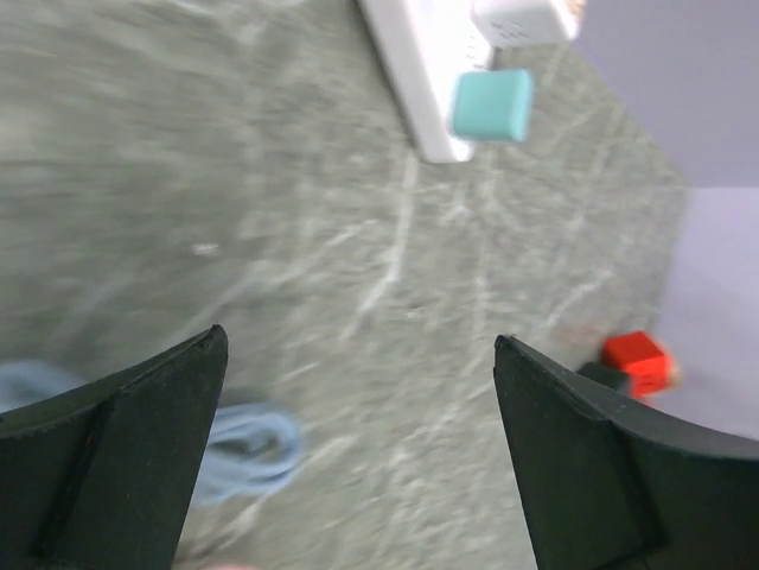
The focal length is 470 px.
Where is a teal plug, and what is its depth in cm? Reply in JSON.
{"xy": [491, 105], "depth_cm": 29.5}
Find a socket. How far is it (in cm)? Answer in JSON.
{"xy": [409, 59], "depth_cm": 28.8}
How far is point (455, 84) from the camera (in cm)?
30.7
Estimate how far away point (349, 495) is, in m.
0.36
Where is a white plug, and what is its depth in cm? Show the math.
Location: (522, 21)
Edges: (474, 24), (578, 24)
Apparent span = 578 - 474 = 104 px
Real span ≈ 6.5 cm
Distance from the camera = focal length * real span / apparent span = 470 * 6.5 / 104 = 29.4 cm
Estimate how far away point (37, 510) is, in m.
0.07
